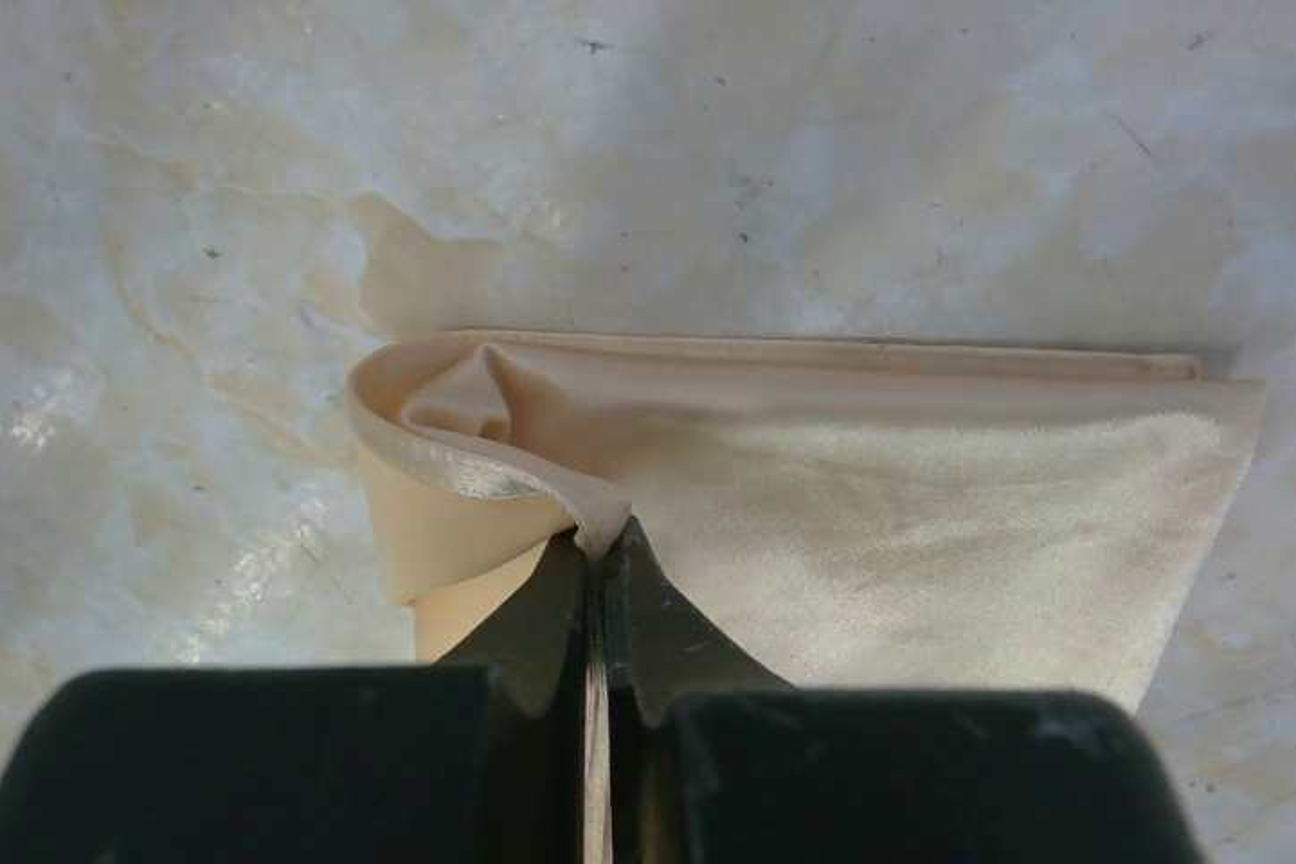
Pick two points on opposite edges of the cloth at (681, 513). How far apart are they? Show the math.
Real size ~ 18.7 cm
Edge pixels: (370, 501), (1214, 534)
Size in pixels = sqrt((1214 - 370)**2 + (534 - 501)**2) = 845 px
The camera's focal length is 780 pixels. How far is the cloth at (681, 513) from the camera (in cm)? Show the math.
Depth = focal length * real size / size in pixels = 780 * 18.7 / 845 = 17.3 cm
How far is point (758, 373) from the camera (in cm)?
16.0
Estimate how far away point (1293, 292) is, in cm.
14.6
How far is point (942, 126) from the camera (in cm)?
13.9
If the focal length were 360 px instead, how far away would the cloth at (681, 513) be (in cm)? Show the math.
Depth = focal length * real size / size in pixels = 360 * 18.7 / 845 = 8.0 cm
